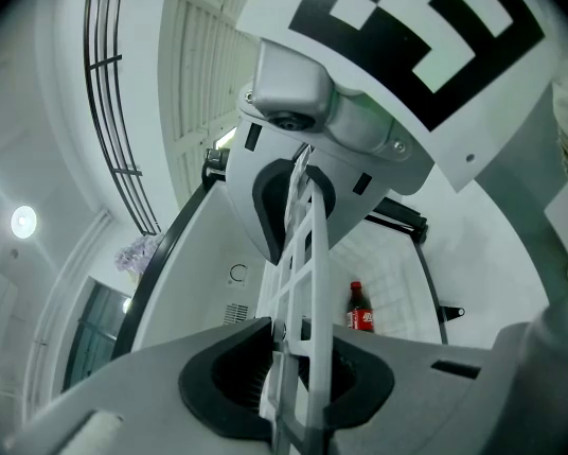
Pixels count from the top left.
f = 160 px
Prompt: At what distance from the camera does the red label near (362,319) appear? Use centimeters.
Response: Its depth is about 29.7 cm.

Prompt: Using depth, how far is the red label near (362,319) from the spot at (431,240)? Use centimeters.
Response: My estimate is 23.8 cm.

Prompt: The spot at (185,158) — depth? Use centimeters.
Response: The camera is 218.2 cm from the spot at (185,158).

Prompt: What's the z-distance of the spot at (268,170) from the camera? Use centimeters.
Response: Roughly 9.3 cm from the viewpoint.

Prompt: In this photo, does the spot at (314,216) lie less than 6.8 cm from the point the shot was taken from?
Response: no

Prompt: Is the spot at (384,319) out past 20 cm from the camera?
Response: yes

